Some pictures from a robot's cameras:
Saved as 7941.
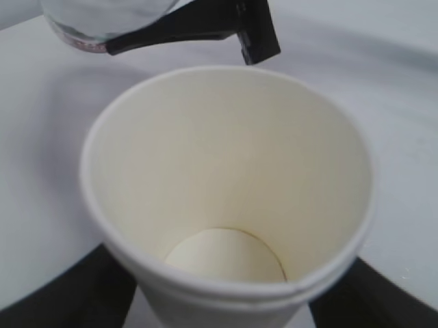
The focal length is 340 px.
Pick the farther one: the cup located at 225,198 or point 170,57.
point 170,57
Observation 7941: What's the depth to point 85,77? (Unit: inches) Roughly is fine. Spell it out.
twelve inches
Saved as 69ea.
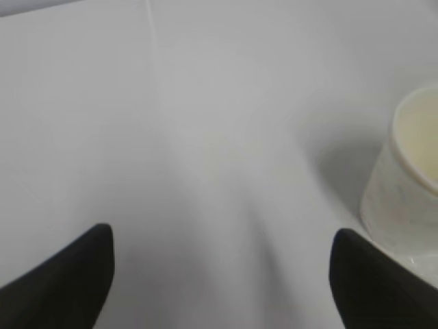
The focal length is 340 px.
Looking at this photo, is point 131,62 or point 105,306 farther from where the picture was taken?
point 131,62
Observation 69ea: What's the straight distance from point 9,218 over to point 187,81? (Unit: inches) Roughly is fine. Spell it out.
seven inches
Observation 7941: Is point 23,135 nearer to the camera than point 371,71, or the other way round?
point 23,135
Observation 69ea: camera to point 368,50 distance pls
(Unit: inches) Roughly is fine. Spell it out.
thirteen inches
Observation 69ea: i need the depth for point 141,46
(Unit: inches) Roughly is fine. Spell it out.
fourteen inches
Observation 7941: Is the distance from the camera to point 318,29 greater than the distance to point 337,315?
yes
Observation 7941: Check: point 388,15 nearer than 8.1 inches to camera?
no
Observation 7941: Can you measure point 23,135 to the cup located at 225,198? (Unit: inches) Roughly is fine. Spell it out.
seven inches
